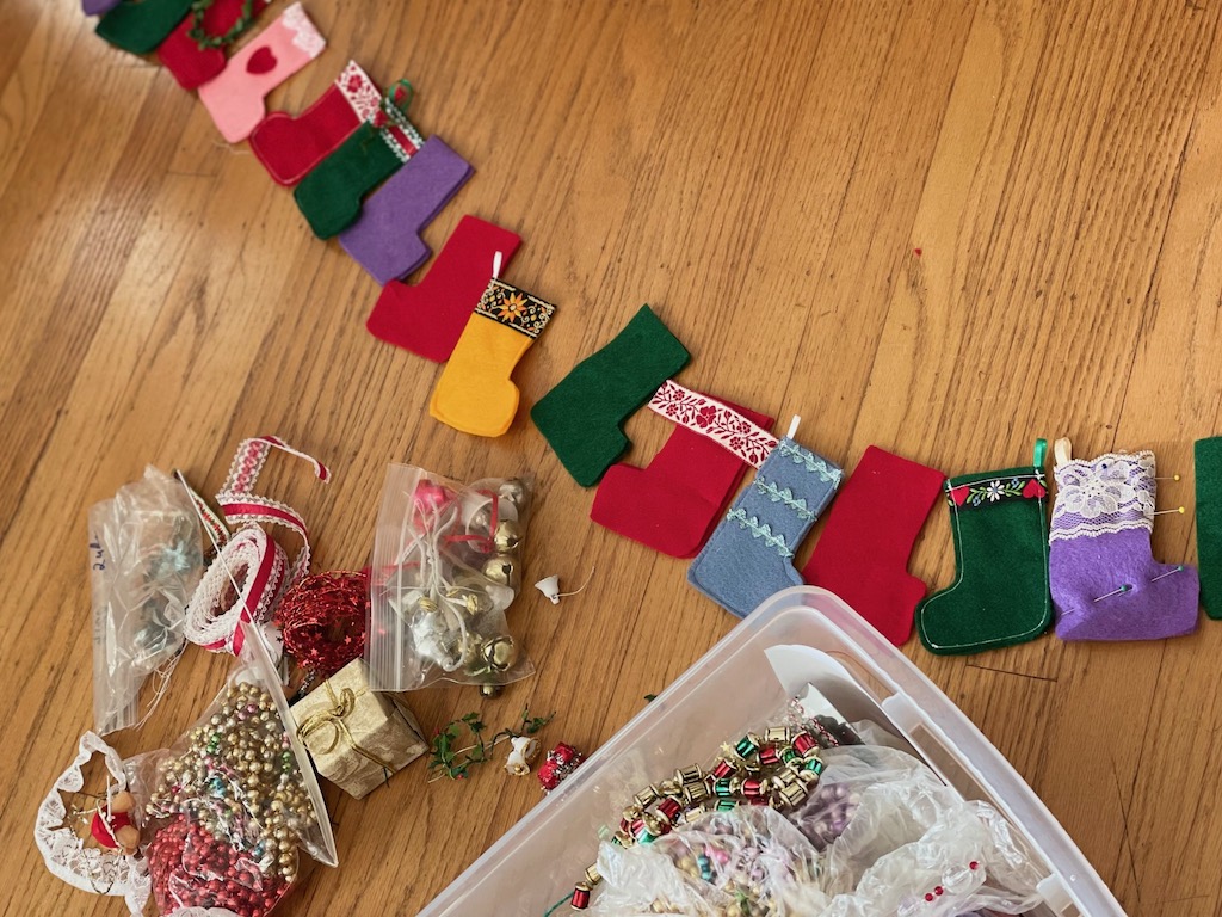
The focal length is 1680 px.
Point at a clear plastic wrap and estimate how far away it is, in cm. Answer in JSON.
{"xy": [139, 589], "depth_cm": 93.4}
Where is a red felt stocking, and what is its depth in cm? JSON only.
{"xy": [877, 540], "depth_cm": 85.9}
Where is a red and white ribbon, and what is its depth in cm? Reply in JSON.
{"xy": [246, 552], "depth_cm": 91.0}
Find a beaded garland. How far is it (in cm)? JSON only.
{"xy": [234, 802], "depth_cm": 86.4}
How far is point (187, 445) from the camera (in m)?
0.97
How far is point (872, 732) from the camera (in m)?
0.79
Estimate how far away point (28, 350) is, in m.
1.01
